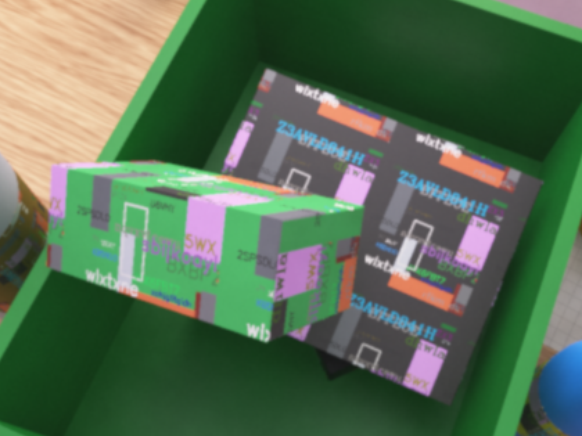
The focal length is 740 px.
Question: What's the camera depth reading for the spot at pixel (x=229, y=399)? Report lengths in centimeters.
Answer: It's 58.6 cm away.

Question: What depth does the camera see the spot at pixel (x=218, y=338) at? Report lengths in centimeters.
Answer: 60.5 cm, roughly.

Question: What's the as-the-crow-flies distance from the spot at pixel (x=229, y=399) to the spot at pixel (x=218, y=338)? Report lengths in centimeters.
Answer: About 5.0 cm, straight-line.

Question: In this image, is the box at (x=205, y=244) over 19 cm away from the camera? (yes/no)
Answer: yes

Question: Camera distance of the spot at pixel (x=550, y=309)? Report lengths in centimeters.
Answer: Somewhere near 43.8 cm.

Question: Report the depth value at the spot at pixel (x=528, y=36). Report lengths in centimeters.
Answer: I'd say 52.7 cm.

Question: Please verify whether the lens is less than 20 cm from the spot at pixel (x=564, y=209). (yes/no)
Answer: no

